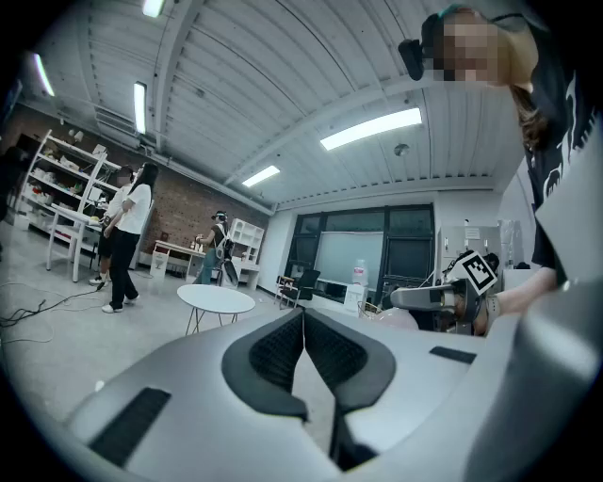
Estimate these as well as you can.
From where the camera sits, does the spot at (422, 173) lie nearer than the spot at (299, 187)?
yes
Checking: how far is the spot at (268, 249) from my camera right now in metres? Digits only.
4.68
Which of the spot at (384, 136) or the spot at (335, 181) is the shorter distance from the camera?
spot at (384, 136)
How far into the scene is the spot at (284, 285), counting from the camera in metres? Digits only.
3.45
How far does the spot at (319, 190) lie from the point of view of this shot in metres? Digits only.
3.60
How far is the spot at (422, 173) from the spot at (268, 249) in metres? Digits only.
4.59
